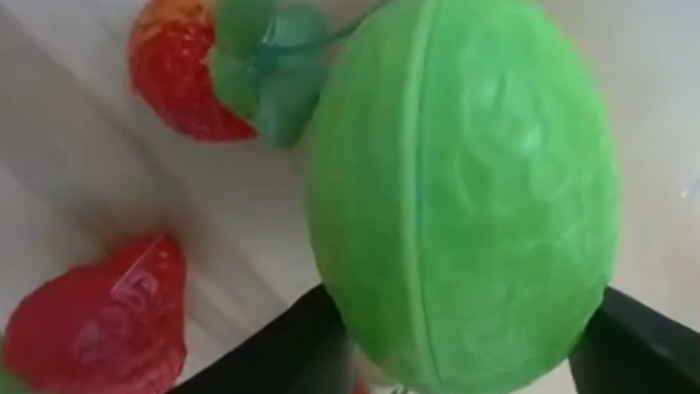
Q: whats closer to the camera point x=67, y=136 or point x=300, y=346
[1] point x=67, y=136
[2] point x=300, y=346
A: [2]
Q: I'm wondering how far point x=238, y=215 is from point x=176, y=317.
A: 0.024m
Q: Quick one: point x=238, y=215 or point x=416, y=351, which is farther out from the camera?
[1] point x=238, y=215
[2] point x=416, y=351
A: [1]
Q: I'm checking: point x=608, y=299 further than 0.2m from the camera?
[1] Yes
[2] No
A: [2]
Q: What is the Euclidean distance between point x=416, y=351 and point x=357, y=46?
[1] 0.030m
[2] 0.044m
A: [2]
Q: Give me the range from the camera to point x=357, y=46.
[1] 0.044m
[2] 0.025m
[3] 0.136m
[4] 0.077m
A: [4]
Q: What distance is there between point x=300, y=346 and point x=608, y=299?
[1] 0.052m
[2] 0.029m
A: [1]
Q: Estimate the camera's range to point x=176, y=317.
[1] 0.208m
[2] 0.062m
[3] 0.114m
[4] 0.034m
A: [3]
